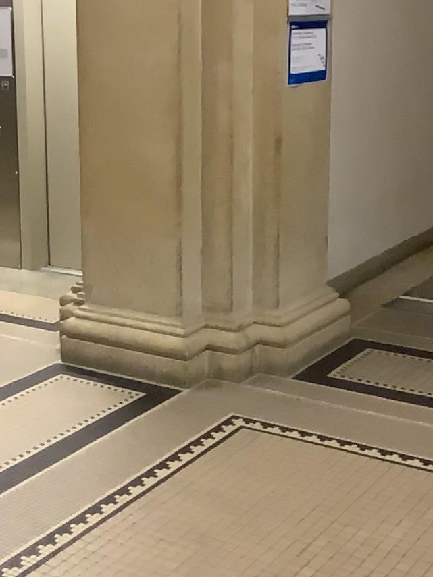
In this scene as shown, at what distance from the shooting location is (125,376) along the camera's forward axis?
16.1ft

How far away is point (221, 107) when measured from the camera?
4749 millimetres

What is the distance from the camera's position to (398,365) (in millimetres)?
4996

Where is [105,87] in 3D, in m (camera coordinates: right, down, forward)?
(-0.50, -0.90, 4.75)

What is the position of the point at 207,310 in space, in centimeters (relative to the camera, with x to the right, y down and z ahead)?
(-5, 10, 490)

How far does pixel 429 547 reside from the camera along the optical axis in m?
3.37

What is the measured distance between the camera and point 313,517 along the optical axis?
11.7ft

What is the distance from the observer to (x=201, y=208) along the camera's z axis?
4.80 meters

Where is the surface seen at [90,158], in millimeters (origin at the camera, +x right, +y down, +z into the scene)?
(-579, -596, 4884)

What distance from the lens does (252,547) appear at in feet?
11.0

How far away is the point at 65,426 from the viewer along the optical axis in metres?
4.31

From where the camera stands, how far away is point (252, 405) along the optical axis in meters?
4.52
